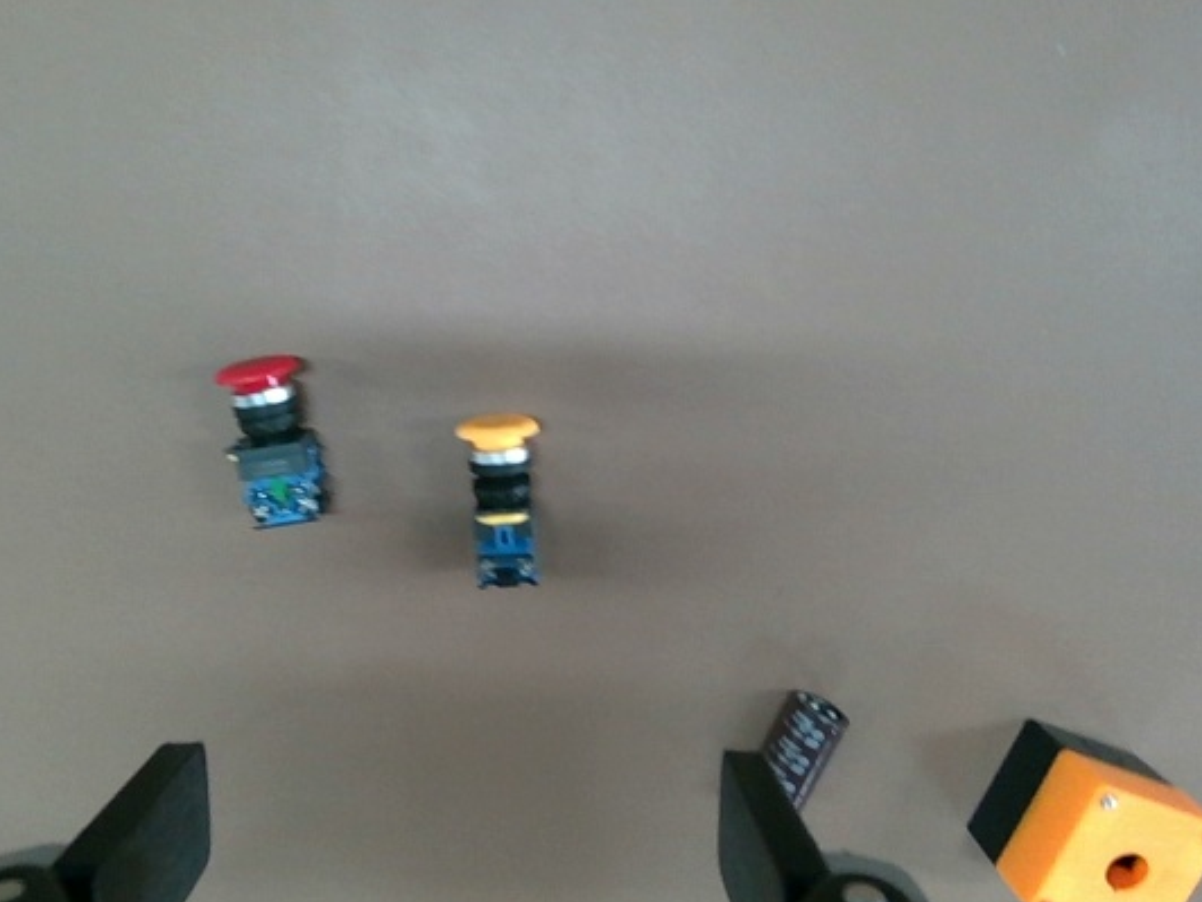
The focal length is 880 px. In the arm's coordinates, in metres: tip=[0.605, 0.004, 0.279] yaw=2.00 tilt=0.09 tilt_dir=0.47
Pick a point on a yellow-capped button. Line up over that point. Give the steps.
Yellow-capped button: pixel (500, 498)
Spot straight below the gripper: (499, 471)
Offset right in the picture ≈ 0.000 m
Offset up in the picture ≈ -0.013 m
Picture right, in the arm's axes = (cos(yaw), sin(yaw)) = (cos(2.00), sin(2.00)) = (-0.416, 0.909)
Picture up, in the arm's axes = (-sin(yaw), cos(yaw)) = (-0.909, -0.416)
Move = offset right * picture right + offset up * picture up = 0.000 * (-0.416, 0.909) + (-0.013) * (-0.909, -0.416) = (0.012, 0.005) m
Goal = tip + move = (0.605, 0.004) + (0.012, 0.005) = (0.617, 0.009) m
Length of the move = sqrt(0.012^2 + 0.005^2) = 0.013 m
Lined up already (within 0.02 m)? 0.013 < 0.02, so yes
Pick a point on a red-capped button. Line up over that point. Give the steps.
Red-capped button: pixel (267, 437)
Spot straight below the gripper: (499, 471)
Offset right in the picture ≈ -0.109 m
Offset up in the picture ≈ 0.017 m
Picture right, in the arm's axes = (cos(yaw), sin(yaw)) = (cos(2.00), sin(2.00)) = (-0.416, 0.909)
Picture up, in the arm's axes = (-sin(yaw), cos(yaw)) = (-0.909, -0.416)
Move = offset right * picture right + offset up * picture up = -0.109 * (-0.416, 0.909) + 0.017 * (-0.909, -0.416) = (0.030, -0.106) m
Goal = tip + move = (0.605, 0.004) + (0.030, -0.106) = (0.635, -0.102) m
Length of the move = sqrt(0.030^2 + (-0.106)^2) = 0.110 m
Lined up already (within 0.02 m)? 0.110 >= 0.02, so no
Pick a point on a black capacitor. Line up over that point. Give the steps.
Black capacitor: pixel (807, 747)
Spot straight below the gripper: (499, 471)
Offset right in the picture ≈ 0.157 m
Offset up in the picture ≈ -0.150 m
Picture right, in the arm's axes = (cos(yaw), sin(yaw)) = (cos(2.00), sin(2.00)) = (-0.416, 0.909)
Picture up, in the arm's axes = (-sin(yaw), cos(yaw)) = (-0.909, -0.416)
Move = offset right * picture right + offset up * picture up = 0.157 * (-0.416, 0.909) + (-0.150) * (-0.909, -0.416) = (0.071, 0.205) m
Goal = tip + move = (0.605, 0.004) + (0.071, 0.205) = (0.676, 0.209) m
Length of the move = sqrt(0.071^2 + 0.205^2) = 0.217 m
Lined up already (within 0.02 m)? 0.217 >= 0.02, so no
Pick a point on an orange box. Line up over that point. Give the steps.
Orange box: pixel (1101, 846)
Spot straight below the gripper: (499, 471)
Offset right in the picture ≈ 0.293 m
Offset up in the picture ≈ -0.187 m
Picture right, in the arm's axes = (cos(yaw), sin(yaw)) = (cos(2.00), sin(2.00)) = (-0.416, 0.909)
Picture up, in the arm's axes = (-sin(yaw), cos(yaw)) = (-0.909, -0.416)
Move = offset right * picture right + offset up * picture up = 0.293 * (-0.416, 0.909) + (-0.187) * (-0.909, -0.416) = (0.048, 0.344) m
Goal = tip + move = (0.605, 0.004) + (0.048, 0.344) = (0.653, 0.348) m
Length of the move = sqrt(0.048^2 + 0.344^2) = 0.347 m
Lined up already (within 0.02 m)? 0.347 >= 0.02, so no
